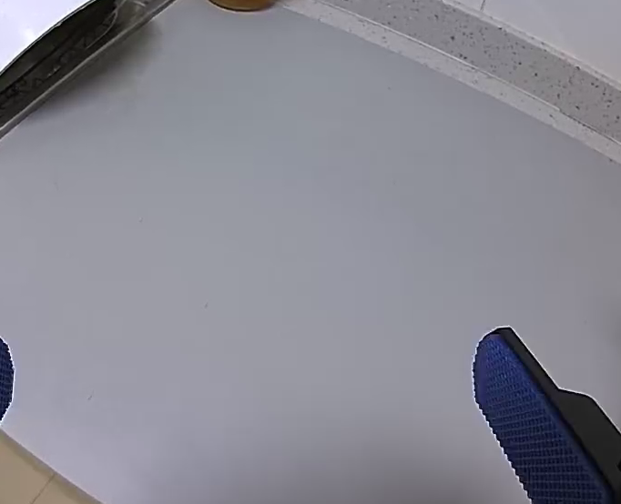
Query: Depth to the point at (316, 302), please. (in inches) Tell me briefly.
Result: About 15.1 inches.
Query: What distance is the point at (215, 196) from the camera at? (in inches) Tell me briefly.
Result: 16.4 inches or so.
Query: Need depth of the point at (51, 144) from the camera. (in inches) Tell me briefly.
Result: Maybe 16.3 inches.
Query: Is it the point at (425, 223) or the point at (422, 33) that's closer to the camera? Tell me briefly.
Result: The point at (425, 223), I think.
Query: Given 30 inches, is the point at (259, 115) nearer the camera than that? (Y/N)
Result: Y
Query: Is the camera more than 30 inches away from the point at (437, 175)? (Y/N)
Result: N
